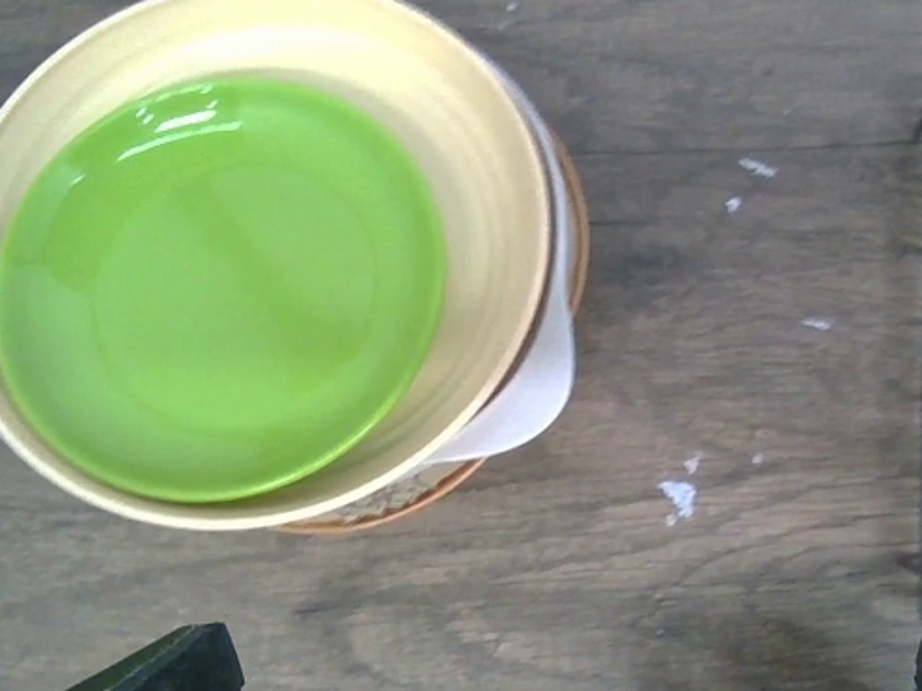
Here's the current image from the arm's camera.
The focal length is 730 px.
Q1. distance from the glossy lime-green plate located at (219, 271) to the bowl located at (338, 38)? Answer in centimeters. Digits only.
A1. 9.7

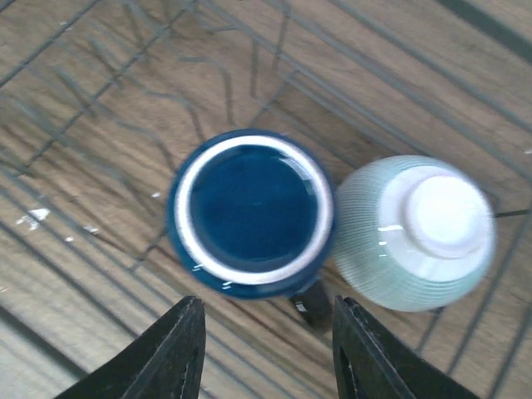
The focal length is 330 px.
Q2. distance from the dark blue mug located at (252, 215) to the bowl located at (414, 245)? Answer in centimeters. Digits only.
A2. 9.8

